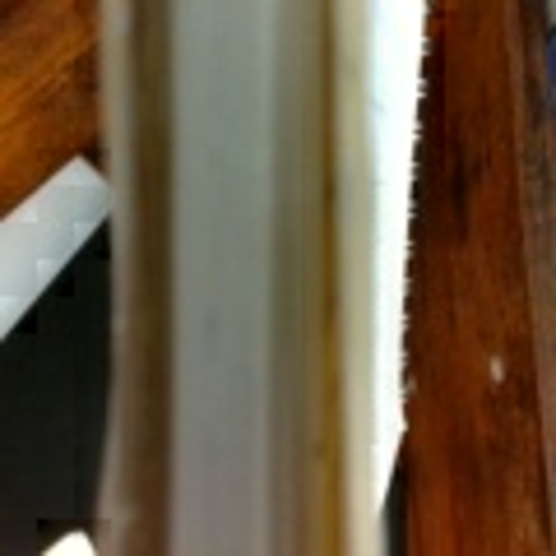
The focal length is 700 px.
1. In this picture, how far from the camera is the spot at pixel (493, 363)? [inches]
roughly 8.5 in
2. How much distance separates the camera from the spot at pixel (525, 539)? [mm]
roughly 196 mm
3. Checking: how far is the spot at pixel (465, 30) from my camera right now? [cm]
roughly 23.5 cm
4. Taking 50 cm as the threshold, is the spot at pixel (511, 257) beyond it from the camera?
no
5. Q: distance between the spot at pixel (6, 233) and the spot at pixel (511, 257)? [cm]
roughly 27.4 cm
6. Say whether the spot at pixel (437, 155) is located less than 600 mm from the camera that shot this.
yes
